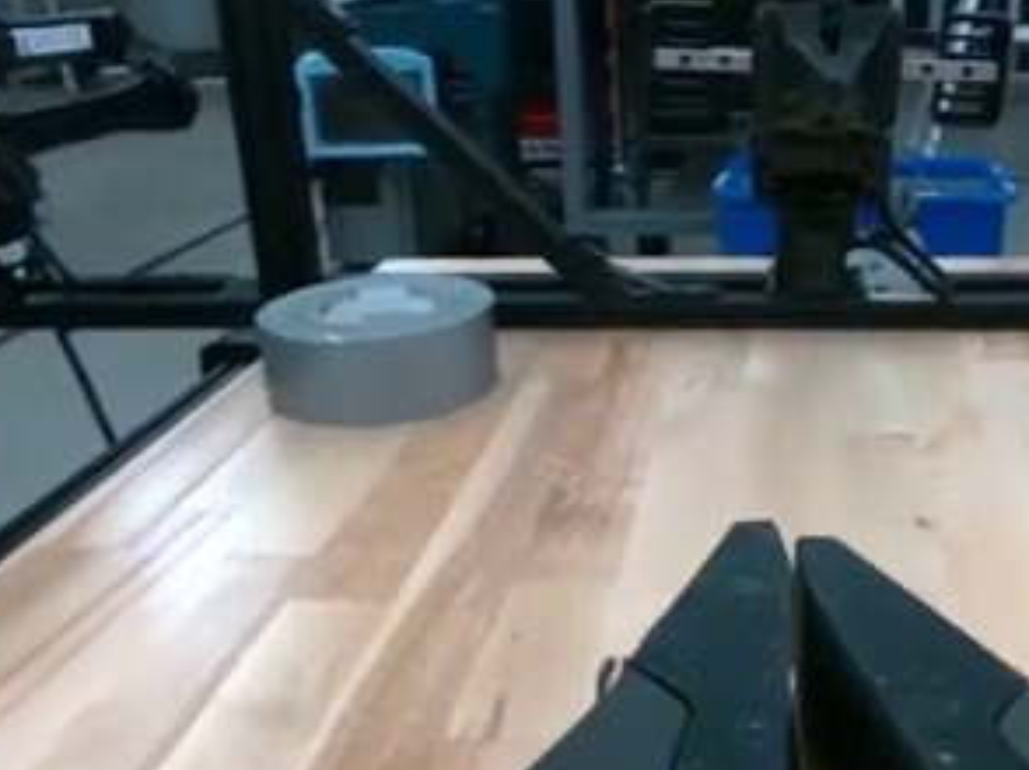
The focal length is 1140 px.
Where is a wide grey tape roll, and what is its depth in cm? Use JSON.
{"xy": [379, 355], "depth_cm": 61.0}
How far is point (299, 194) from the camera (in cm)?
76.4
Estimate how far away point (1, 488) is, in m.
2.33
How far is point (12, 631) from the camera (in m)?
0.44
